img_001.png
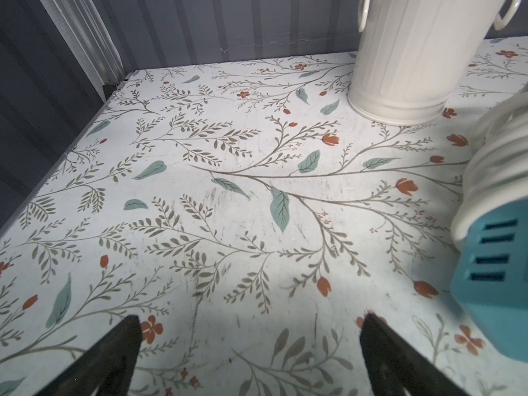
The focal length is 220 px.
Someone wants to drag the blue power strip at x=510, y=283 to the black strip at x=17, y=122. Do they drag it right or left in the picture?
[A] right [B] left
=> B
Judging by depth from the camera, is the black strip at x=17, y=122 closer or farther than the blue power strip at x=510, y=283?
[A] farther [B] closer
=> A
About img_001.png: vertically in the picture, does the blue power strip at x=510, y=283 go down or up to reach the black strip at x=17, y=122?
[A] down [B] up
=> B
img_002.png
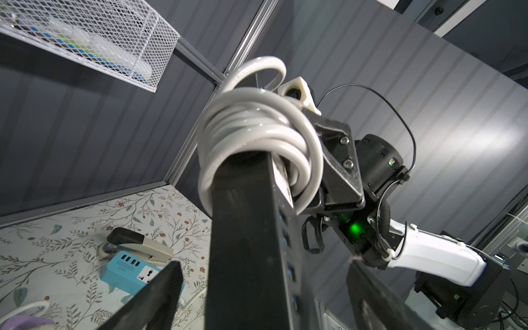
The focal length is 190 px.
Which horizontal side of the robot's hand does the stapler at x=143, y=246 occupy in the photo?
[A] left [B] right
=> A
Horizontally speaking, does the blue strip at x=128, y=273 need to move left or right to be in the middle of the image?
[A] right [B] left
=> A
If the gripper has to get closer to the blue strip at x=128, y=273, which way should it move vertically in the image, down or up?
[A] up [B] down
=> B
